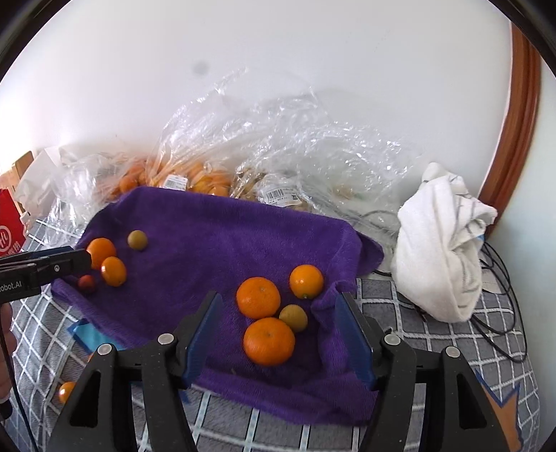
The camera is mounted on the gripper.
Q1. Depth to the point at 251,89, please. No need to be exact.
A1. Roughly 322 mm.

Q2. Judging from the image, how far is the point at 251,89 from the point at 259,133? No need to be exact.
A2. Roughly 83 mm.

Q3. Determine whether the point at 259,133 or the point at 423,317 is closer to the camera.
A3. The point at 423,317.

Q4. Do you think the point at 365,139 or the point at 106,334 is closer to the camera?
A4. The point at 106,334.

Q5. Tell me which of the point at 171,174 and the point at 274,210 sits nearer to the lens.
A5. The point at 274,210.

